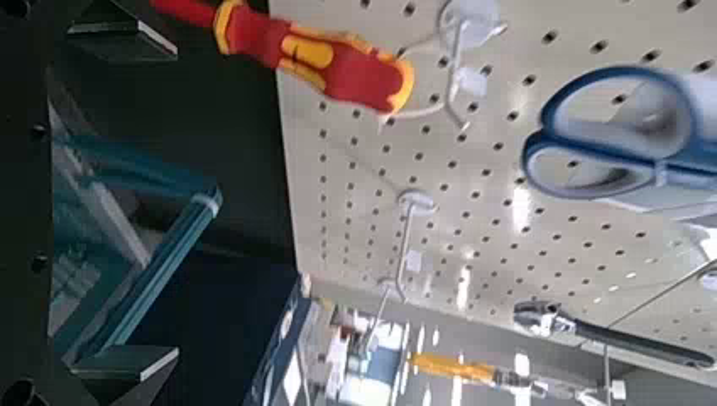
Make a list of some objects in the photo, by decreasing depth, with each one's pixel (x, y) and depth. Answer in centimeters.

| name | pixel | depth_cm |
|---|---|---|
| white pegboard | [494, 242] | 37.3 |
| white pegboard hook | [413, 203] | 35.4 |
| white pegboard hook | [462, 24] | 21.7 |
| red and yellow screwdriver | [344, 66] | 17.2 |

